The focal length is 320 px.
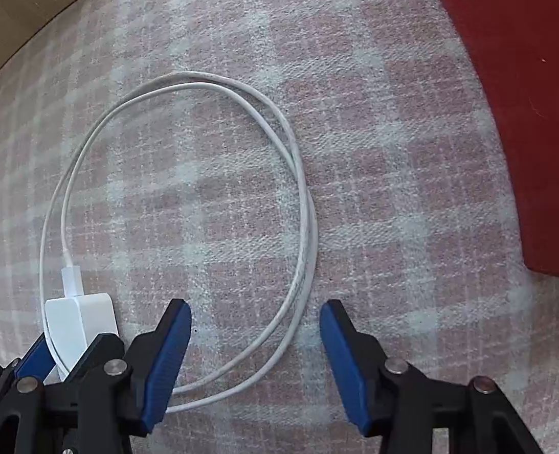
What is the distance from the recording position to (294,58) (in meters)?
0.132

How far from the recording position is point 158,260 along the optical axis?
145 mm

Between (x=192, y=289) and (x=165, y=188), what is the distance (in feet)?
0.165

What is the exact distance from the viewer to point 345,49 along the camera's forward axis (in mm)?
126

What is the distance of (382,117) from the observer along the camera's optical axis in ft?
0.398

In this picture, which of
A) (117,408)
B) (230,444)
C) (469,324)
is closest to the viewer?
(117,408)

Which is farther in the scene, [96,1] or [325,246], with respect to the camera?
[96,1]

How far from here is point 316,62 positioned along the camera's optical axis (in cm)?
13.0

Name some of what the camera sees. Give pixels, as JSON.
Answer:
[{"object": "tall red box", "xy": [535, 88]}]

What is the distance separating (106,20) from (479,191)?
0.857 feet

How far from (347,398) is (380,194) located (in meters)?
0.077

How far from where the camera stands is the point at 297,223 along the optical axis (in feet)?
0.422

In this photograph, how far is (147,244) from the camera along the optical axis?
14.7 cm

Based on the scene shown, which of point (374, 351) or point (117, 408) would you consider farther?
point (374, 351)

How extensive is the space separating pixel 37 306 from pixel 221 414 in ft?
0.509

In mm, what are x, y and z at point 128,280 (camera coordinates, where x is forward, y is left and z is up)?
(149, 79, -28)

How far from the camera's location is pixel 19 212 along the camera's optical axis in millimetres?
183

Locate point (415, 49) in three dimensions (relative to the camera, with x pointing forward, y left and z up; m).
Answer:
(0.118, -0.064, 0.081)
